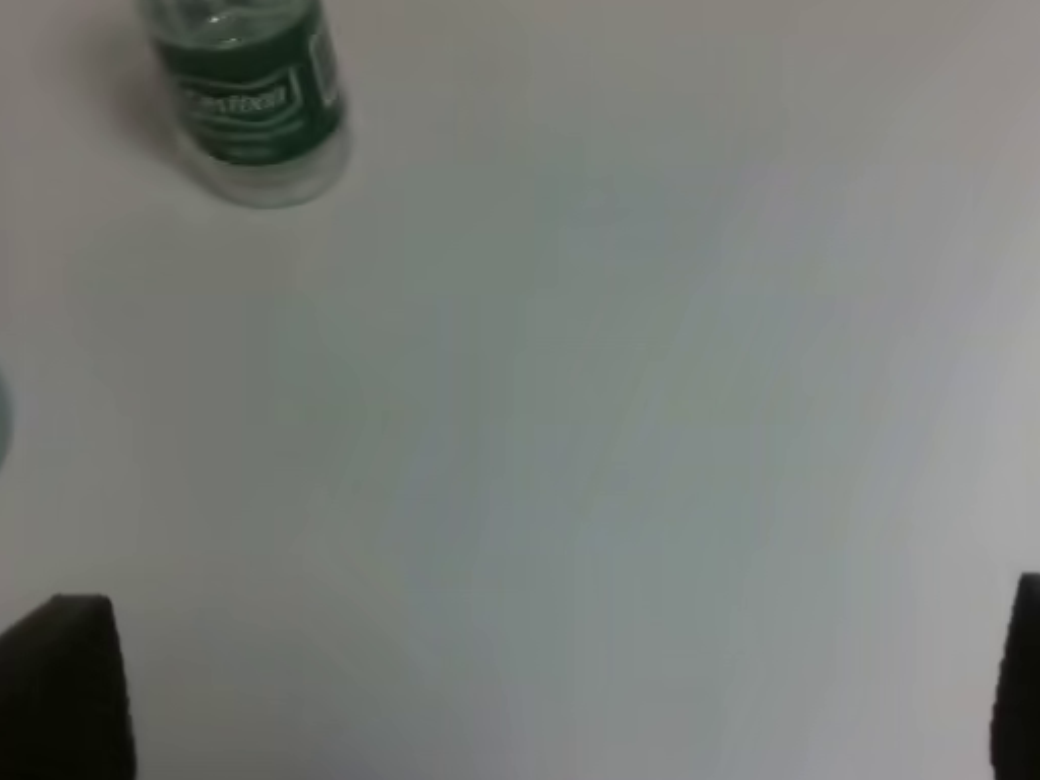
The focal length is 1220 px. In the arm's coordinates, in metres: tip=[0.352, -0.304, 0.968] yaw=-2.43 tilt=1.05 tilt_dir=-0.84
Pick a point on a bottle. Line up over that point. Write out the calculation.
Bottle: at (248, 72)
Going straight down, the gripper lands: below the image
Error right in the image ~ -0.093 m
Error up in the image ~ 0.263 m
Image right, in the arm's axes = (cos(yaw), sin(yaw)) = (cos(-2.43), sin(-2.43)) = (-0.757, -0.653)
Image up, in the arm's axes = (-sin(yaw), cos(yaw)) = (0.653, -0.757)
Move = error right * image right + error up * image up = -0.093 * (-0.757, -0.653) + 0.263 * (0.653, -0.757) = (0.242, -0.138) m
New position = tip + move = (0.352, -0.304) + (0.242, -0.138) = (0.594, -0.442) m
Distance to move = sqrt(0.242**2 + (-0.138)**2) = 0.279 m
Lined up before moving (within 0.02 m)? 0.279 >= 0.02, so no
